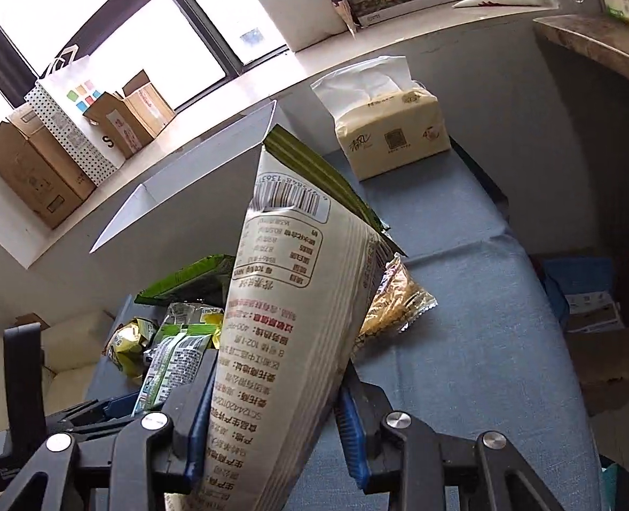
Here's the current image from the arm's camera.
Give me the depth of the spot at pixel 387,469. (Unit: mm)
About 63 mm.
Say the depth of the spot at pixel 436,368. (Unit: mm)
About 219 mm.
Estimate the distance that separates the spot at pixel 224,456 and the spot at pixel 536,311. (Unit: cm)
About 23.8 cm.
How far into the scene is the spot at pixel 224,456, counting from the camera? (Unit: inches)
About 2.8 in.
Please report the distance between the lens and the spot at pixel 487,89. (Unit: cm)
About 43.8 cm.
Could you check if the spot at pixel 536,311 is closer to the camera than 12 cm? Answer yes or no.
No.
